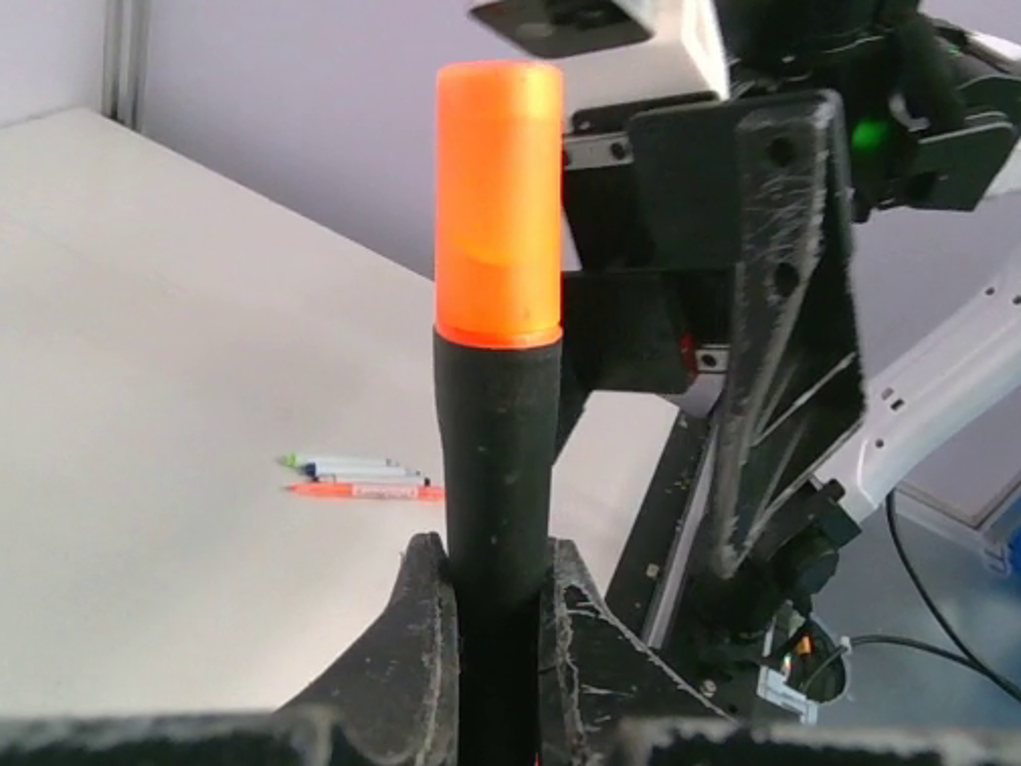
Along its longest axis, the orange cap @ x=502, y=96 measures 32 millimeters.
